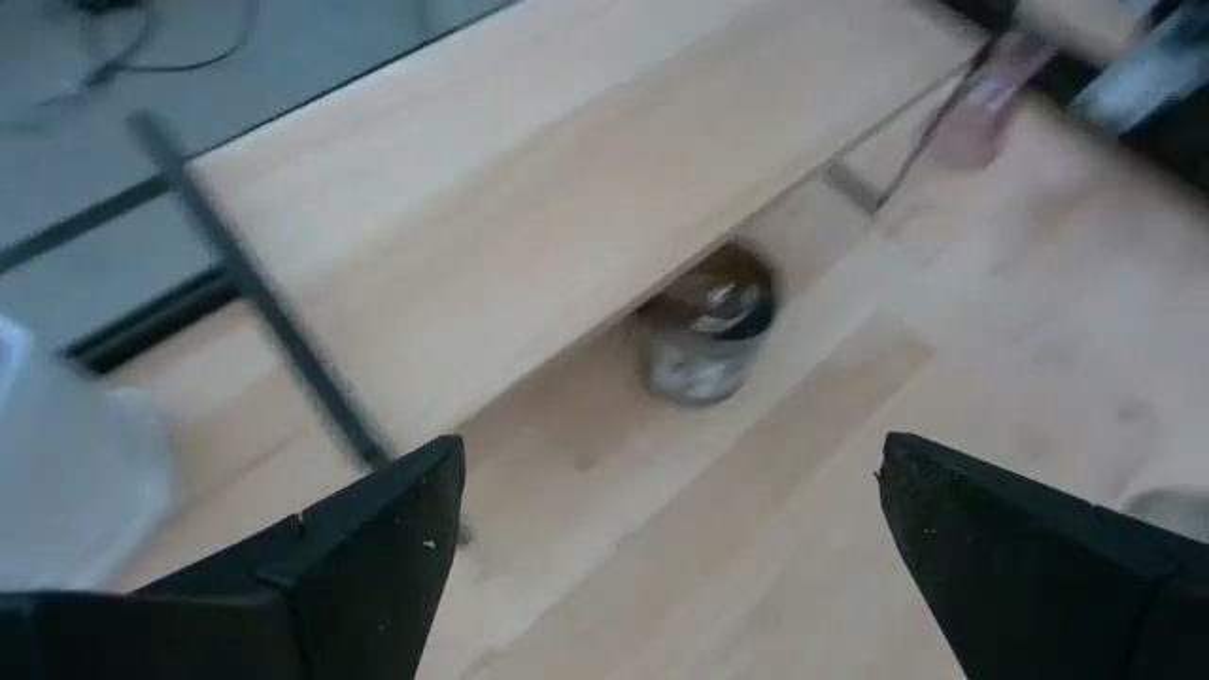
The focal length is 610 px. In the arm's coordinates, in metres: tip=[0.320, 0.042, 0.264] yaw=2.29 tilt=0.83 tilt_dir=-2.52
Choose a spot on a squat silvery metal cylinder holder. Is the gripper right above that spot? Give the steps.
Squat silvery metal cylinder holder: pixel (707, 320)
Spot straight below the gripper: (577, 599)
Offset right in the image ≈ 0.064 m
Offset up in the image ≈ 0.135 m
Image right, in the arm's axes = (cos(yaw), sin(yaw)) = (cos(2.29), sin(2.29)) = (-0.659, 0.752)
Image up, in the arm's axes = (-sin(yaw), cos(yaw)) = (-0.752, -0.659)
Move = offset right × image right + offset up × image up = 0.064 × (-0.659, 0.752) + 0.135 × (-0.752, -0.659) = (-0.144, -0.041) m
New position = tip + move = (0.320, 0.042) + (-0.144, -0.041) = (0.176, 0.001) m
Length of the move = √((-0.144)² + (-0.041)²) = 0.150 m
Lined up (within 0.02 m)? 0.150 ≥ 0.02, so no
